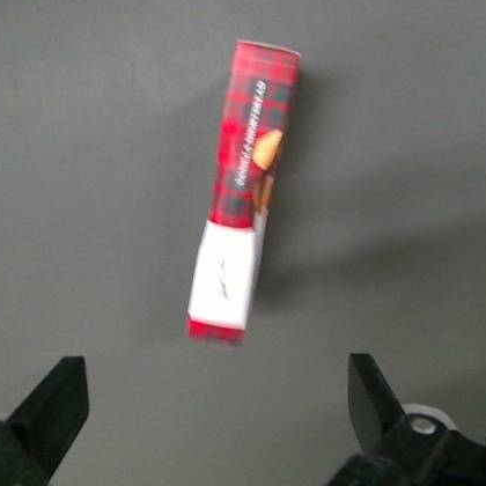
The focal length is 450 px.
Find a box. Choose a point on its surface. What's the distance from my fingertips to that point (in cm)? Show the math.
Where the fingertips would meet: pixel (214, 358), depth ≈ 16.3 cm
Box: pixel (244, 191), depth ≈ 29.3 cm
Ahead = object depth − fingertip depth = 29.3 − 16.3 = 13.0 cm
Right of the fingertips ≈ 1.0 cm
Down from the fingertips ≈ -6.7 cm
Straight-line distance = √(ahead² + right² + down²) = √(13.0² + 1.0² + (-6.7)²) = 14.7 cm
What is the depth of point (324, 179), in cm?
39.5
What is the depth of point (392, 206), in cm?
39.6
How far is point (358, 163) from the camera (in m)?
0.39
